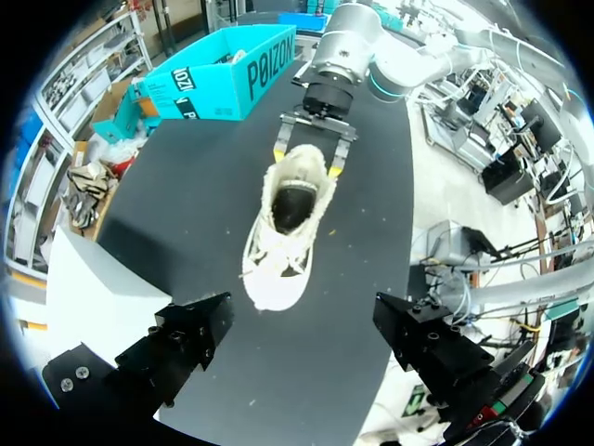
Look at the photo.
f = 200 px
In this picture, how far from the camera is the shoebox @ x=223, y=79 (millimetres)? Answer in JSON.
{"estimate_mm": 275}

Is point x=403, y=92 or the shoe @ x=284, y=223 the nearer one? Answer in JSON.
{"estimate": "shoe @ x=284, y=223"}

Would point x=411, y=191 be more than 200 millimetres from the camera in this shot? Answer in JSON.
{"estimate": true}

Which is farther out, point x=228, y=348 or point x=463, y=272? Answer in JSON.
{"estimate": "point x=463, y=272"}

